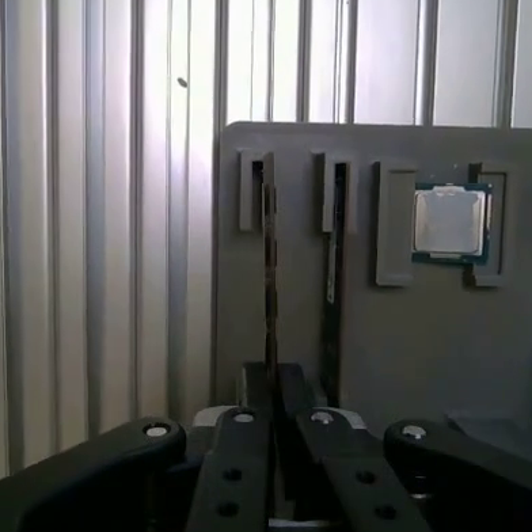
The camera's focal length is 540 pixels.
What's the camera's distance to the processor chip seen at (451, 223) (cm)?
24.8

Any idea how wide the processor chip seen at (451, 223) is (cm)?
3.3

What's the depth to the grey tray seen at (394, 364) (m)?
0.262

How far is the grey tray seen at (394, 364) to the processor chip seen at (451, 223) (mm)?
74

